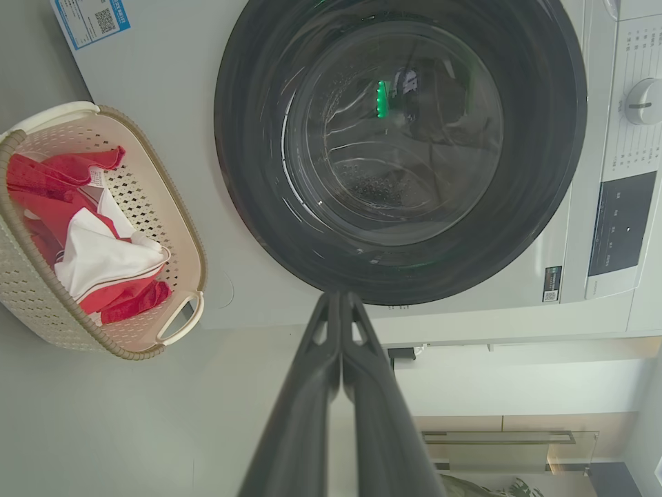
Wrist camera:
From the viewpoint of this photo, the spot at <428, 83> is 40.4 centimetres away.
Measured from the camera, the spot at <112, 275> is 37.6 centimetres away.
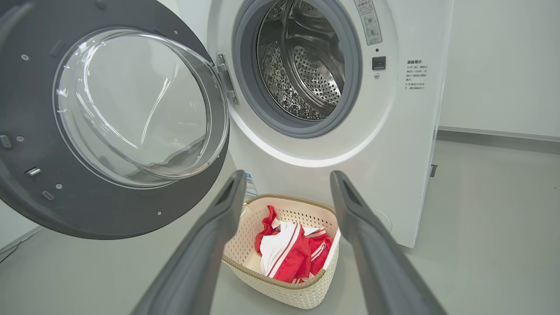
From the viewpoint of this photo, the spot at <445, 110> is 83.1 centimetres away.
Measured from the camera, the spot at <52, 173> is 26.7 centimetres away.
